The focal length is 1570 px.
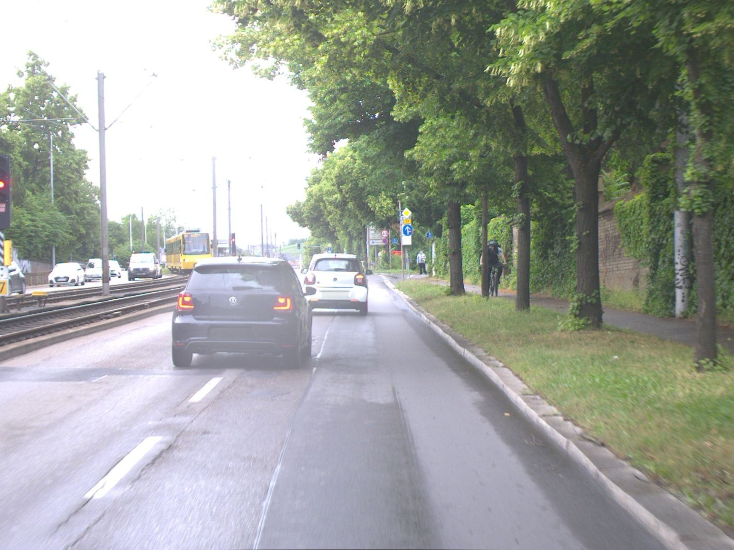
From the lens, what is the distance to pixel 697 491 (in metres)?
9.27

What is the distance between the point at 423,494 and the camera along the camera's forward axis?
381 inches

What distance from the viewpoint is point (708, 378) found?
15.2 metres

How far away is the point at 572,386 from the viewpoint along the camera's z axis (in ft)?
49.8

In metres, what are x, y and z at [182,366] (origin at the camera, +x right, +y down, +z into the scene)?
(-2.27, 1.12, 19.26)

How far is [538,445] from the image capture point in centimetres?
1213

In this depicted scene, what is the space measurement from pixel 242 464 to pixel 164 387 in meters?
5.96

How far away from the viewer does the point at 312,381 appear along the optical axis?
1789cm

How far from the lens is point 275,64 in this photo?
3005 cm

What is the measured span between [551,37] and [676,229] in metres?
13.9

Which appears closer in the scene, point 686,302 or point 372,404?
point 372,404

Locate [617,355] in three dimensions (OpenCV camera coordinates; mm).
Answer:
(2994, 959, 18830)

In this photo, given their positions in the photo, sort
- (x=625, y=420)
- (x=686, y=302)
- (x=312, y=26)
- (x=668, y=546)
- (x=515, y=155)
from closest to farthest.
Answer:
(x=668, y=546) < (x=625, y=420) < (x=312, y=26) < (x=686, y=302) < (x=515, y=155)

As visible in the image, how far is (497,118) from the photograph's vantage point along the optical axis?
31.8 meters

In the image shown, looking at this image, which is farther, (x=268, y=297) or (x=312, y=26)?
(x=312, y=26)

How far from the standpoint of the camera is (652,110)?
2248 centimetres

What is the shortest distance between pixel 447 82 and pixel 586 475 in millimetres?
21211

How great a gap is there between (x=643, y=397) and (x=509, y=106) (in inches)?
648

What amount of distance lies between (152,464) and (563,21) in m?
9.62

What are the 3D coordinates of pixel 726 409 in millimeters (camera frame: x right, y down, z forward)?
(2860, 1064, 12547)

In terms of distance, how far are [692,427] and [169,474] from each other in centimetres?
381

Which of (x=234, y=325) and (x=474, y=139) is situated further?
(x=474, y=139)

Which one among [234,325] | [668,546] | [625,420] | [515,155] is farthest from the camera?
[515,155]
